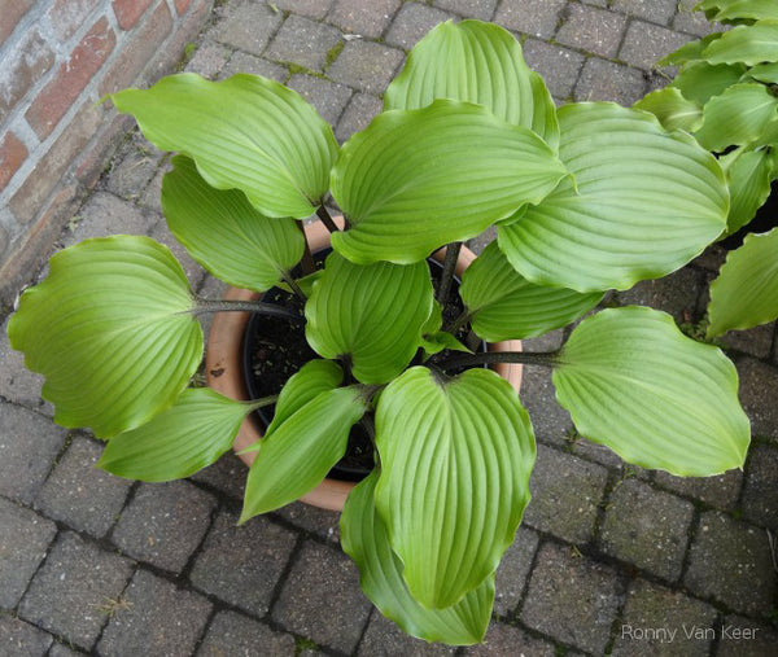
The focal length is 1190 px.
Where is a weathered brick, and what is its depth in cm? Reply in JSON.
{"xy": [71, 78], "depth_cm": 138.8}
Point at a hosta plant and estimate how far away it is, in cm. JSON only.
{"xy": [393, 306], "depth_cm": 103.7}
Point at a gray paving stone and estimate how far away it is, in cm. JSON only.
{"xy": [75, 590], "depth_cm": 129.9}
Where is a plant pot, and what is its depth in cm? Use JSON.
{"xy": [234, 377], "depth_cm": 120.9}
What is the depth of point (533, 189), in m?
0.95
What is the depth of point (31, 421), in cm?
136.9
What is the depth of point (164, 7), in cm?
151.0
